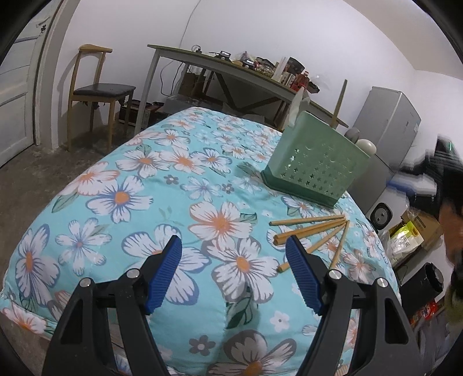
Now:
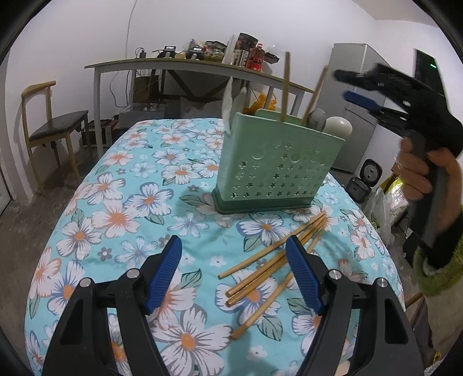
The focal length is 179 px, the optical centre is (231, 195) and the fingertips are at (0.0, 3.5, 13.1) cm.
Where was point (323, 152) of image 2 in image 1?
[353, 162]
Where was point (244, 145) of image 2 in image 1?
[303, 135]
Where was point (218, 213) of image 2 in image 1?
[266, 186]
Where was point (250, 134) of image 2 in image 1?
[309, 128]
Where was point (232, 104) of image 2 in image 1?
[300, 103]
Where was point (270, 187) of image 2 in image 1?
[309, 177]
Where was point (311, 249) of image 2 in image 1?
[334, 234]
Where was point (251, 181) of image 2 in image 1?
[298, 167]
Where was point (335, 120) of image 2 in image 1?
[364, 142]
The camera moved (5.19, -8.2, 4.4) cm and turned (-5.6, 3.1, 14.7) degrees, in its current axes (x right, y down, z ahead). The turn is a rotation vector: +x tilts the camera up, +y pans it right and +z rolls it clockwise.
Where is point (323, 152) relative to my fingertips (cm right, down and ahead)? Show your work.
In image 1: (353, 162)
Lens distortion: too large to triangulate
Depth ~ 23.6 cm
Right of the camera ~ 13.7 cm
Down from the camera ~ -6.5 cm
From the fingertips = (right, down, depth) - fingertips = (13.7, -6.5, 23.6) - (0.0, 3.5, 13.1) = (13.7, -10.0, 10.5) cm
Is that point where the fingertips would close? no
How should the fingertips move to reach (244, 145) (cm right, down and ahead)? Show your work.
In image 1: (303, 135)
Lens distortion: too large to triangulate
Depth ~ 19.6 cm
Right of the camera = (x - centre x) * depth / focal length = (244 - 231) * 19.6 / 179 = 1.4 cm
Down from the camera = (y - centre y) * depth / focal length = (145 - 195) * 19.6 / 179 = -5.5 cm
From the fingertips = (right, down, depth) - fingertips = (1.4, -5.5, 19.6) - (0.0, 3.5, 13.1) = (1.4, -9.0, 6.5) cm
Is that point where the fingertips would close? no
